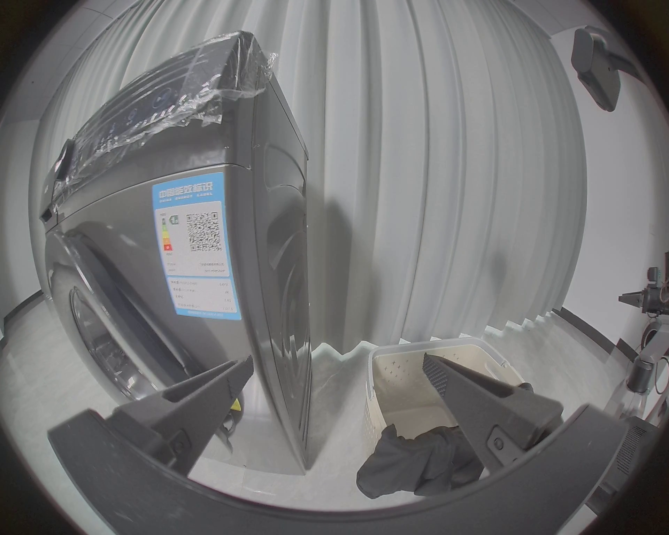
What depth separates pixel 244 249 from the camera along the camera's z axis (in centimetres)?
12.5

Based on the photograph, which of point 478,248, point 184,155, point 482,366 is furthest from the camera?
point 478,248

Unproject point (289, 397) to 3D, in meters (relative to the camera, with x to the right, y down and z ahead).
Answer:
(-0.069, 0.204, 0.243)

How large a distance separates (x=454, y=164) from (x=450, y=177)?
5.6 cm

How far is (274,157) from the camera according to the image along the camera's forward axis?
0.17 meters

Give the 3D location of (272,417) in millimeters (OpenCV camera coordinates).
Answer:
(-79, 193, 185)

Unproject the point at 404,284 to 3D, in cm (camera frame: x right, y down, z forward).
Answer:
(29.2, 7.1, 72.7)

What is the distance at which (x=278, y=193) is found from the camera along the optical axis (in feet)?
0.67

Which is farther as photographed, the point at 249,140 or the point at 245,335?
the point at 245,335

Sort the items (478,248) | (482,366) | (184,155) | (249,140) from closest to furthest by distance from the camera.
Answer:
(184,155) < (249,140) < (482,366) < (478,248)

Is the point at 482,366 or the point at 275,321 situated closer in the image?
the point at 275,321

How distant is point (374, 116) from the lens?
54.2 cm

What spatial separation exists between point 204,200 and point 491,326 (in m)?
1.48

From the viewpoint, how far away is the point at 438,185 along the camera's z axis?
64.3cm

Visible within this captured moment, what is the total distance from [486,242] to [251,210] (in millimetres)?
984

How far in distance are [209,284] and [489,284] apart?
1155 mm

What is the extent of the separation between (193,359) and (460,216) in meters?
0.92

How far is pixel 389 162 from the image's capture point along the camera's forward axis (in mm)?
630

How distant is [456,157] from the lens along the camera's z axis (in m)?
0.56

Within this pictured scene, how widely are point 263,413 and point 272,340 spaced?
108 mm

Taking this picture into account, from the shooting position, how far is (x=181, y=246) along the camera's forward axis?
0.11m

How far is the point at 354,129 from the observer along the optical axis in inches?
20.75
